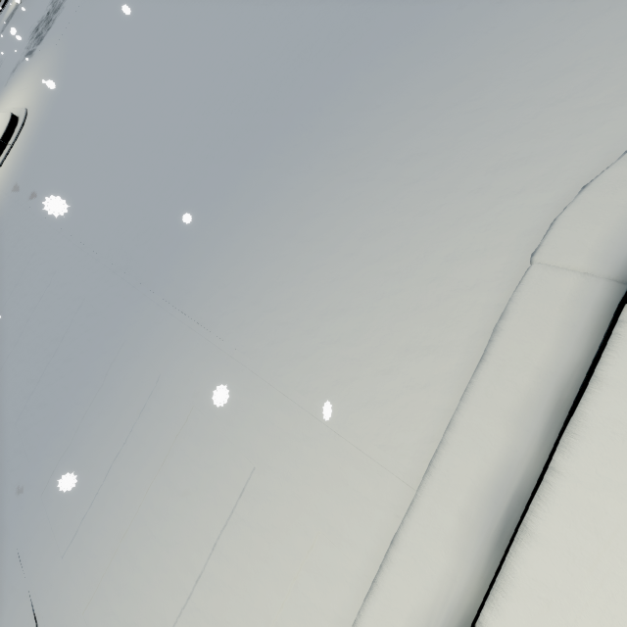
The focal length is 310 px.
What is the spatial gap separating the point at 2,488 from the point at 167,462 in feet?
9.74

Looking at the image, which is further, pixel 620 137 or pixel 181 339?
pixel 181 339

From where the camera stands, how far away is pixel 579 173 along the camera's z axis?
5.67ft

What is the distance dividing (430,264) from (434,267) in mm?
39

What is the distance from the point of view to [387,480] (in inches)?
68.2

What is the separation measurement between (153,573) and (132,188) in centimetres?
459

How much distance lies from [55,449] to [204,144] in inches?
154

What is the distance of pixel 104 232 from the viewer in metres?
4.58

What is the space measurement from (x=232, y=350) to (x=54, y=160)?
7.85 m

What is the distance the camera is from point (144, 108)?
5.27 metres

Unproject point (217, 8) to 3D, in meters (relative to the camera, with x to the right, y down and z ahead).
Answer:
(-1.52, -4.86, 5.00)

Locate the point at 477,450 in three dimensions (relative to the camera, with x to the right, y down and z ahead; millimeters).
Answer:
(789, 657, 1508)

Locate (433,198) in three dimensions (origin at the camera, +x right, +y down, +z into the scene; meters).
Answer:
(0.81, -0.78, 2.12)

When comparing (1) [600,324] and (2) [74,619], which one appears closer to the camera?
(1) [600,324]

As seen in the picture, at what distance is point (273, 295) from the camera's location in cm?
256

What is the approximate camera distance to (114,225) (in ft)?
14.7

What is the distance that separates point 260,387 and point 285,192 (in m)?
1.75

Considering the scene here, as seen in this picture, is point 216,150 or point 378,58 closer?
point 378,58

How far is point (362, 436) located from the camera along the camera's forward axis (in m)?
1.87

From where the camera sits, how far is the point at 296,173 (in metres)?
2.87

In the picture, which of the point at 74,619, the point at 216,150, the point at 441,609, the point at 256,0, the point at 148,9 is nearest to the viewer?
the point at 441,609

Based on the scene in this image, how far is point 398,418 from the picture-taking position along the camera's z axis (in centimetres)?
180

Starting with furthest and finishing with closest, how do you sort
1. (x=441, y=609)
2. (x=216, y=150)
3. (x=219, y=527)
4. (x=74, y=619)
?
(x=216, y=150) → (x=74, y=619) → (x=219, y=527) → (x=441, y=609)
